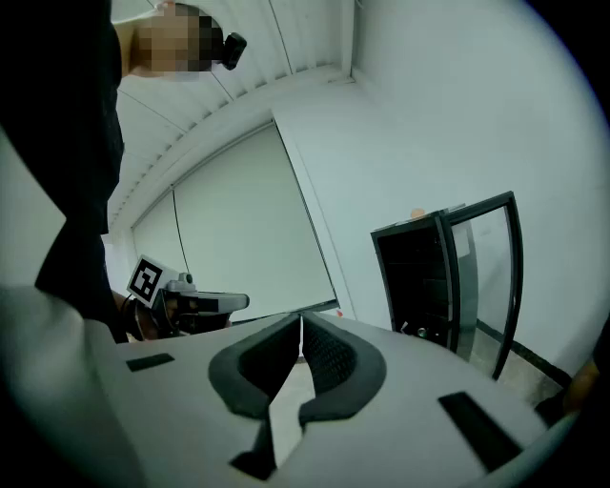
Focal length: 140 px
**Question:** For my depth test, please say which of the spot at pixel column 375, row 162 and the spot at pixel column 283, row 182 is the farther object.
**Answer:** The spot at pixel column 283, row 182 is deeper.

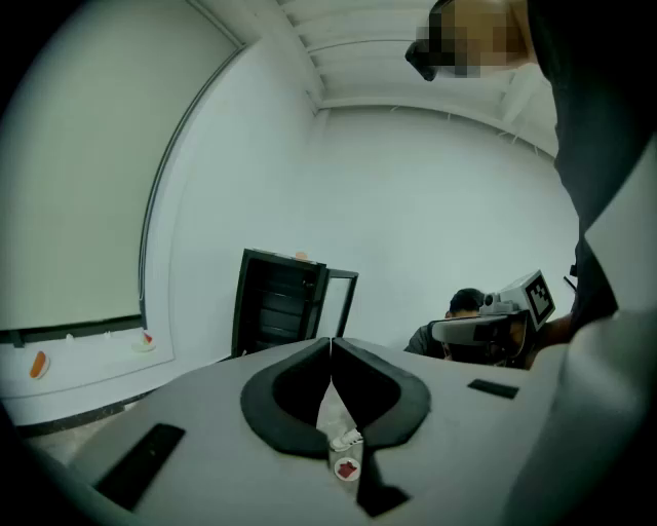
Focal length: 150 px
**Question:** For my depth test, please say which of the spot at pixel column 231, row 146 and the spot at pixel column 359, row 132 is the farther object.
**Answer:** The spot at pixel column 359, row 132 is deeper.

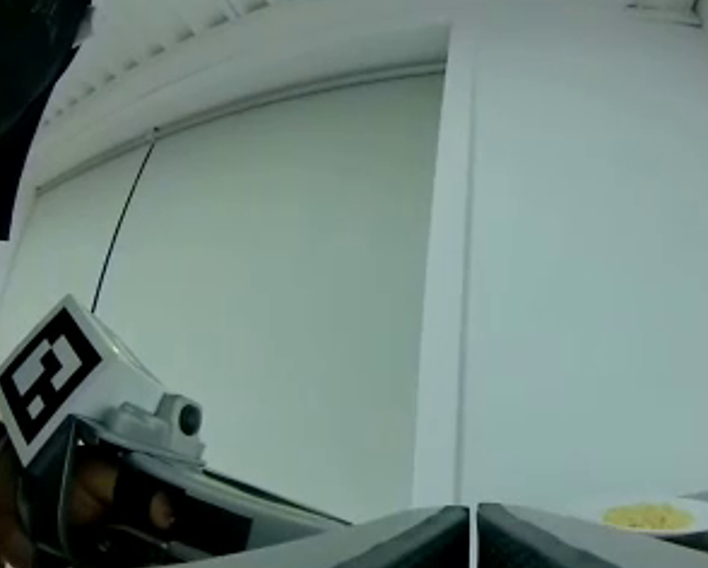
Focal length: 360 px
**Question:** For my depth test, please say which of the spot at pixel column 555, row 97 and the spot at pixel column 287, row 200 is the farther object.
**Answer:** The spot at pixel column 287, row 200 is deeper.

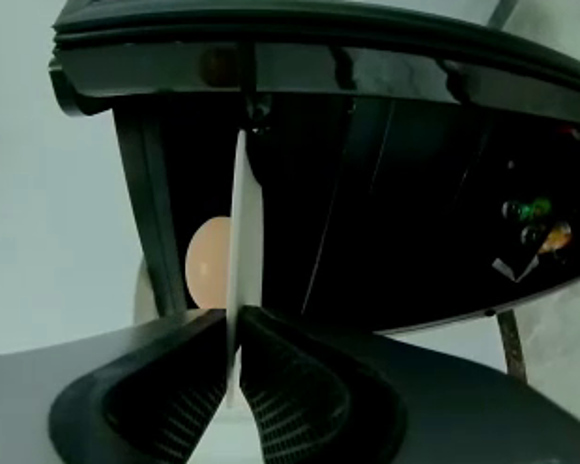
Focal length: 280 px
**Question:** For my depth test, please say which of the spot at pixel column 133, row 247 and the spot at pixel column 369, row 40 is the farther object.
**Answer:** The spot at pixel column 133, row 247 is deeper.

